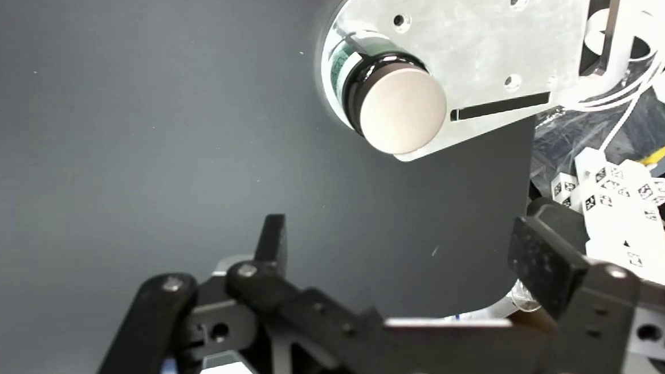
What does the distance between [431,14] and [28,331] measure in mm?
530

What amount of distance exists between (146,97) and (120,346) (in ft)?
1.053

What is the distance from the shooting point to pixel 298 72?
0.372 m

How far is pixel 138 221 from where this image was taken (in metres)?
0.418

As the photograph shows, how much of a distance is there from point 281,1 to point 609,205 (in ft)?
1.917

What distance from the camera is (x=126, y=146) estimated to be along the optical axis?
1.243ft

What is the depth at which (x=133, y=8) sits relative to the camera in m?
0.326

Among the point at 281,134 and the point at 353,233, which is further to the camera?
the point at 353,233

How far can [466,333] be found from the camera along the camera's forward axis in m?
0.094

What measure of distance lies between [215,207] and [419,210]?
221 mm

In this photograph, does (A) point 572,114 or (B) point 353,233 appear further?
(A) point 572,114

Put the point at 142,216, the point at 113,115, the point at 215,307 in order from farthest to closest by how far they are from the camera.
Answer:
the point at 142,216
the point at 113,115
the point at 215,307

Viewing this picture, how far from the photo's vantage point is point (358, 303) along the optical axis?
20.64 inches

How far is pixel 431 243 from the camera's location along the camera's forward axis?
0.495 meters

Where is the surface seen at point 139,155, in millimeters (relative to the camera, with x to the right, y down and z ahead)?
(-180, -30, 385)

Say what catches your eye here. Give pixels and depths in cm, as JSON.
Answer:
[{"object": "metal plate", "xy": [486, 45], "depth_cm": 36.4}]

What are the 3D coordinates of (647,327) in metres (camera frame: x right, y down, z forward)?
(0.085, 0.038, 0.115)

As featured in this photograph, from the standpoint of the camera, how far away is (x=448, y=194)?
0.464 m
